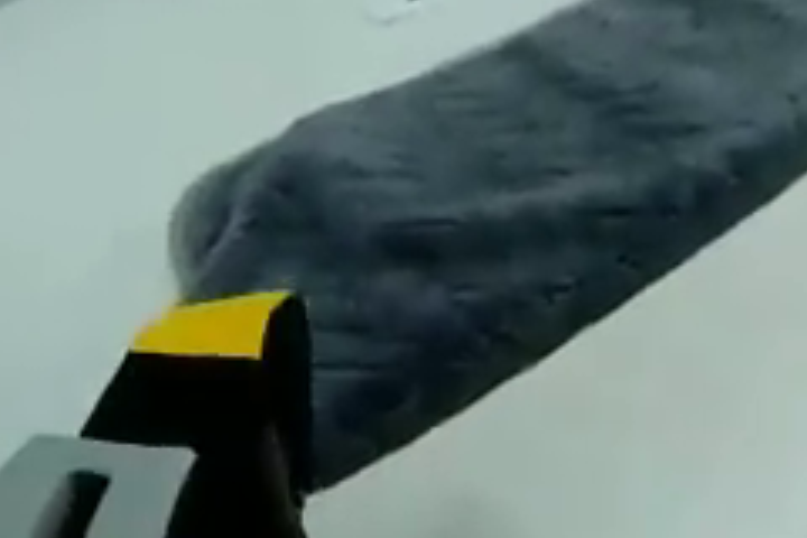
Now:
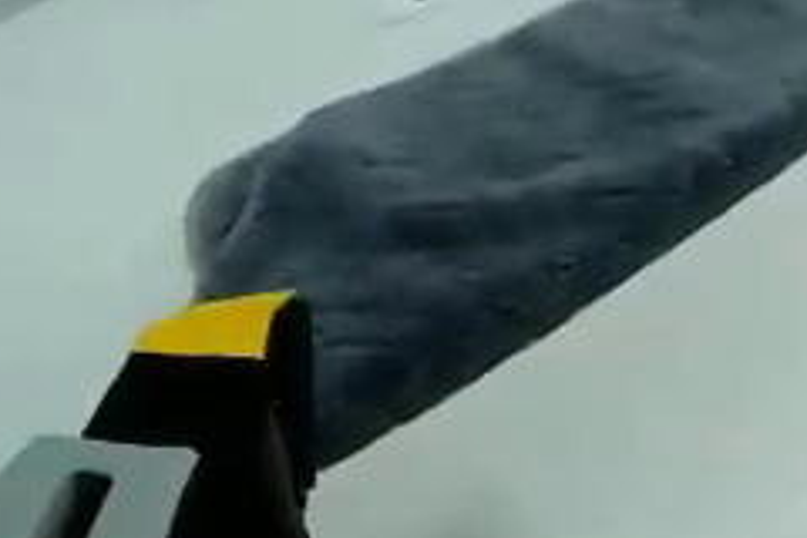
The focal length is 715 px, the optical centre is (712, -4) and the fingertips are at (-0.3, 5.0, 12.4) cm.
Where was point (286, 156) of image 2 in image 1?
[273, 165]
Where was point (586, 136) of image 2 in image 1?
[582, 151]
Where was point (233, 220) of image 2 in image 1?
[218, 231]
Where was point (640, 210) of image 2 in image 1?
[639, 230]
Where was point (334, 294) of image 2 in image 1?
[324, 312]
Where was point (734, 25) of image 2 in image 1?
[733, 37]
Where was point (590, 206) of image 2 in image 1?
[588, 226]
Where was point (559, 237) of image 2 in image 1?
[557, 256]
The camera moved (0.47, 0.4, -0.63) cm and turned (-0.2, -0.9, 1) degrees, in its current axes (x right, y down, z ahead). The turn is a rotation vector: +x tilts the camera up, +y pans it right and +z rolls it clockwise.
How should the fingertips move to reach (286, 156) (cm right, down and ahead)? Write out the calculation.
Match in image 1: (273, 165)
Lens distortion: too large to triangulate
Depth ≈ 23.4 cm
Right of the camera ≈ -16.4 cm
Down from the camera ≈ 6.1 cm
Offset = (right, down, depth) - fingertips = (-16.4, 6.1, 23.4) - (-0.3, 5.0, 12.4) = (-16.1, 1.1, 11.0) cm
Would closing now pinch that exact spot? no
